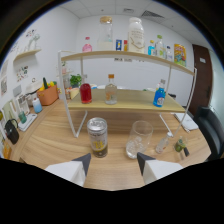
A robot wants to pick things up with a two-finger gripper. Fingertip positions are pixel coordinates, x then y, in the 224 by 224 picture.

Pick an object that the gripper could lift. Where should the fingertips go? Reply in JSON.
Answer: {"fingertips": [[84, 132], [110, 130]]}

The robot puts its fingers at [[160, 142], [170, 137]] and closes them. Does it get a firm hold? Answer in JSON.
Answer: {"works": true}

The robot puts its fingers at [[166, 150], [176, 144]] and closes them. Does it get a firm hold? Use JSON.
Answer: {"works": false, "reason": "misses"}

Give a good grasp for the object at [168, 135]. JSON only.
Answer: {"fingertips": [[159, 139], [172, 142]]}

